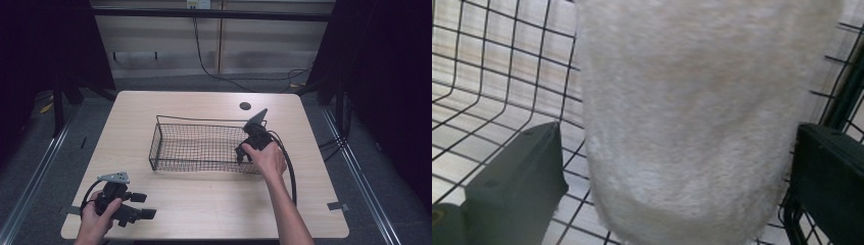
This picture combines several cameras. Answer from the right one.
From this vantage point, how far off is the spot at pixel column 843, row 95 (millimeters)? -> 123 millimeters
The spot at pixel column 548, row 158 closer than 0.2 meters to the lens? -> Yes
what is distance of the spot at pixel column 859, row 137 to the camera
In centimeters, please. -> 12.9 centimeters
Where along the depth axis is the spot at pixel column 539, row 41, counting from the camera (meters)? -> 0.140 meters
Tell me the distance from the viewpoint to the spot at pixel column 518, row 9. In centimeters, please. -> 13.7 centimeters
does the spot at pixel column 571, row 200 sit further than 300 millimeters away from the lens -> No
